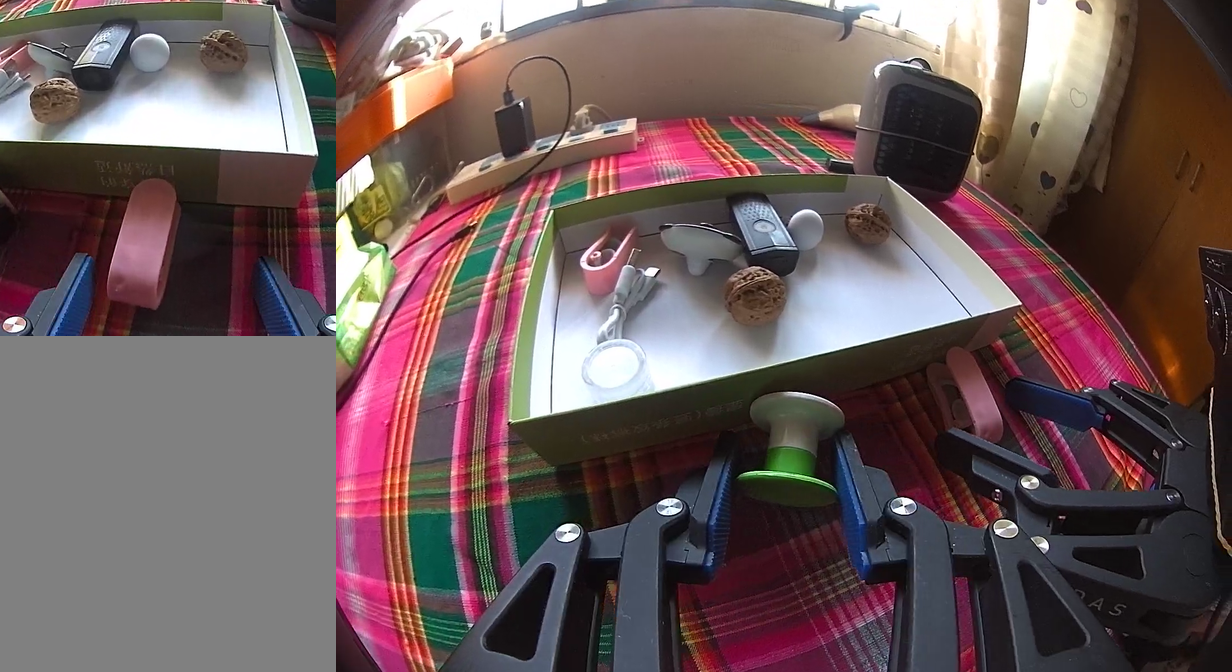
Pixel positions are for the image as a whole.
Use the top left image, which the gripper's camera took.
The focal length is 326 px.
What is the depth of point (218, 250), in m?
0.13
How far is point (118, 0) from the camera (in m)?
0.30
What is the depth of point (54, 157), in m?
0.13
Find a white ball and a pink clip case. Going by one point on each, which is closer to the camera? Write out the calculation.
White ball: at (149, 52), depth ~ 19.6 cm
Pink clip case: at (145, 252), depth ~ 10.9 cm
Comparison: 10.9 < 19.6
Closer: pink clip case
